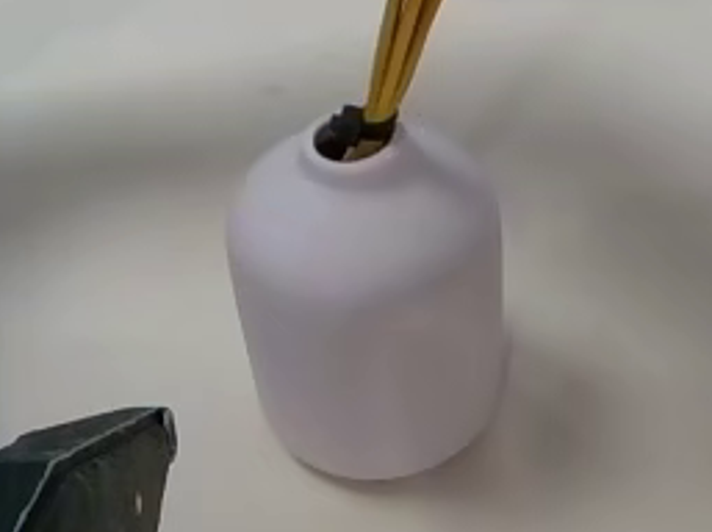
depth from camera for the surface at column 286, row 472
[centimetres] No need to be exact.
30 centimetres
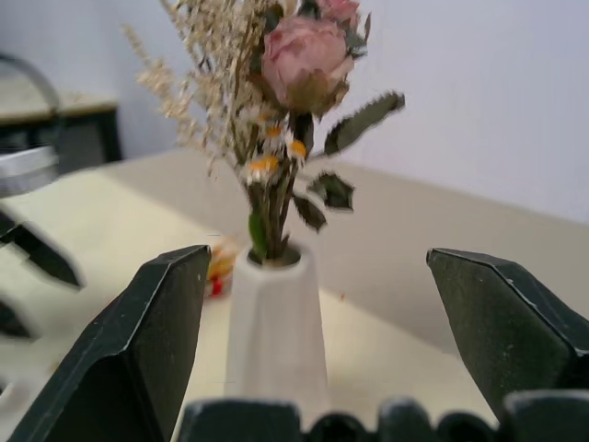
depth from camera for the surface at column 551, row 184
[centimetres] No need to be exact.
54 centimetres
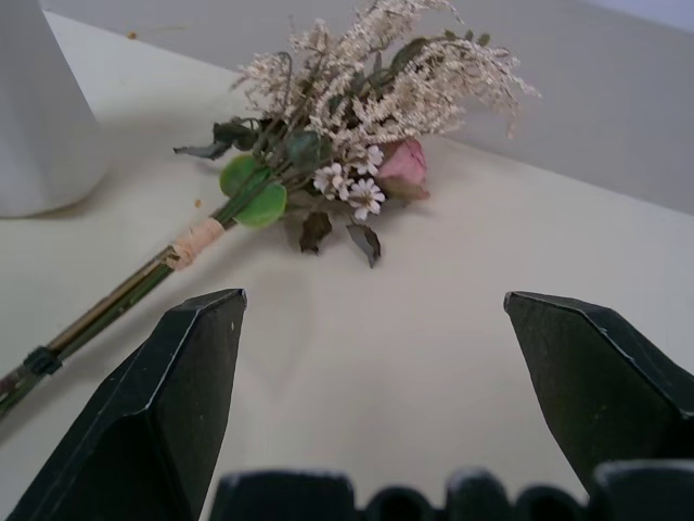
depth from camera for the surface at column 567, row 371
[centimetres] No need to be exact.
8 centimetres
